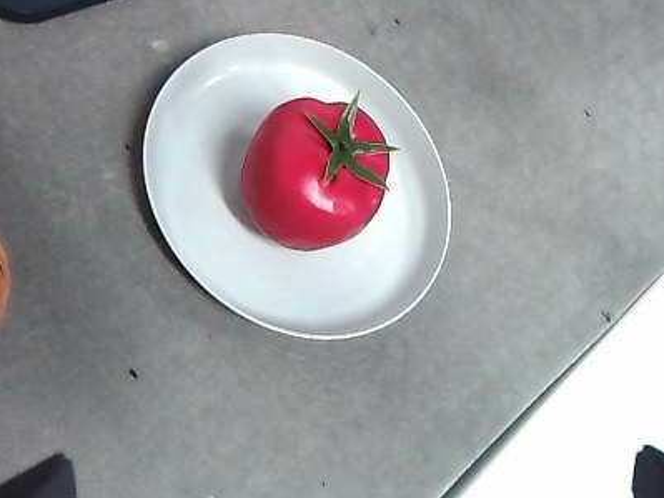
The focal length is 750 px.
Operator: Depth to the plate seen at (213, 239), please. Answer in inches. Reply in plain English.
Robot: The camera sees the plate seen at (213, 239) at a depth of 16.3 inches.
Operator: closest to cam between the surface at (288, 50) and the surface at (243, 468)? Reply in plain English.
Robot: Between the surface at (288, 50) and the surface at (243, 468), the one more in the foreground is the surface at (243, 468).
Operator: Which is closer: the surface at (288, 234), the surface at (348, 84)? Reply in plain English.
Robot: The surface at (288, 234) and the surface at (348, 84) differ in depth, and the closer of them is the surface at (288, 234).
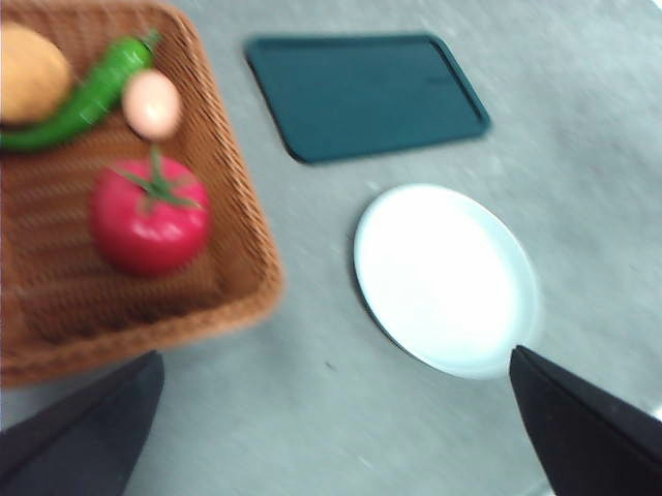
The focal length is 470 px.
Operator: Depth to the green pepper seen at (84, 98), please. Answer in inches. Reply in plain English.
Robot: The camera sees the green pepper seen at (84, 98) at a depth of 14.6 inches.
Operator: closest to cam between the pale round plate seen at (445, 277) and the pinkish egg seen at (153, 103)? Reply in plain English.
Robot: Between the pale round plate seen at (445, 277) and the pinkish egg seen at (153, 103), the one more in the foreground is the pinkish egg.
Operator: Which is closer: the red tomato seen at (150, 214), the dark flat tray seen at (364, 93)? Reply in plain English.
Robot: The red tomato seen at (150, 214) and the dark flat tray seen at (364, 93) differ in depth, and the closer of them is the red tomato.
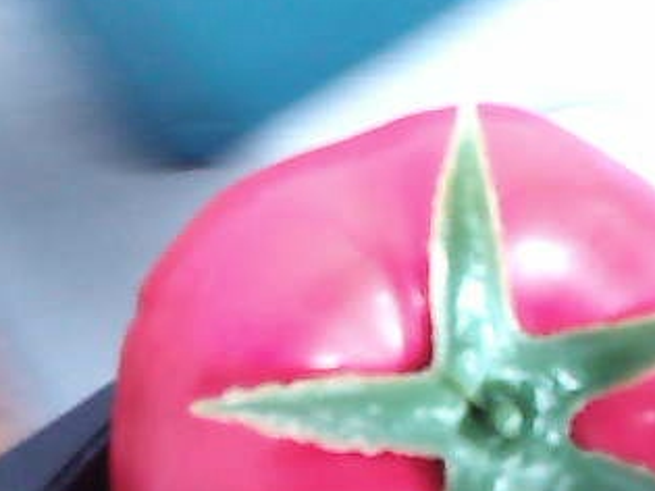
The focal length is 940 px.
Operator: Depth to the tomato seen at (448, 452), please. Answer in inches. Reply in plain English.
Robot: The camera sees the tomato seen at (448, 452) at a depth of 3.6 inches.
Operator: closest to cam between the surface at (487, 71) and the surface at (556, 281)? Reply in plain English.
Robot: Between the surface at (487, 71) and the surface at (556, 281), the one more in the foreground is the surface at (556, 281).
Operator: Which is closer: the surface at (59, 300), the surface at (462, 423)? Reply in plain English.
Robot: The surface at (59, 300) and the surface at (462, 423) differ in depth, and the closer of them is the surface at (462, 423).
